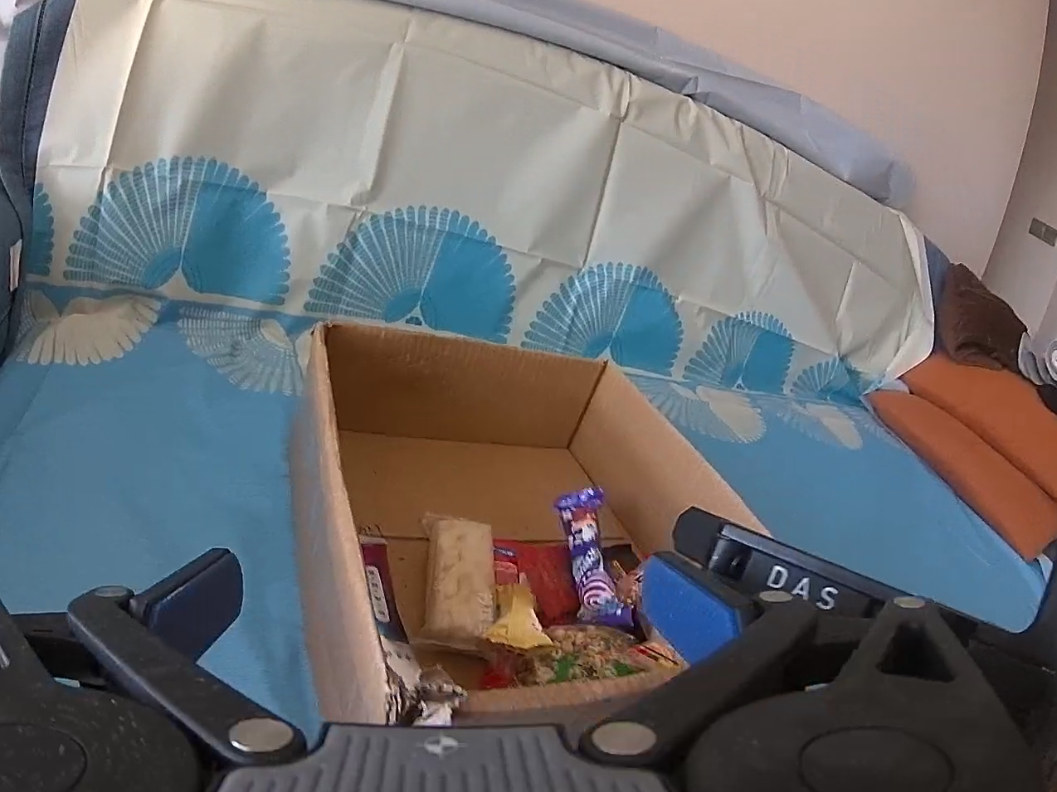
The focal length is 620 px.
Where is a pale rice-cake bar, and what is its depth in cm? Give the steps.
Location: (456, 578)
Edge pixels: (427, 581), (493, 589)
Apparent size = √((493 − 427)² + (589 − 581)²) = 66 px
Actual size ≈ 4.2 cm
Depth = focal length × actual size ÷ apparent size = 620 × 4.2 ÷ 66 = 39.5 cm
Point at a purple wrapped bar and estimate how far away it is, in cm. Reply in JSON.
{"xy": [583, 551], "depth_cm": 39.9}
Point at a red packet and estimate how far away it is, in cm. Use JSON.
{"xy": [545, 570], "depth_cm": 39.9}
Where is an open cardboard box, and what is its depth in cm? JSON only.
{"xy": [333, 517], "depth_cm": 29.9}
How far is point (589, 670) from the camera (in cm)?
30.6
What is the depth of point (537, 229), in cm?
77.6
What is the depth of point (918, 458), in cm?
97.3
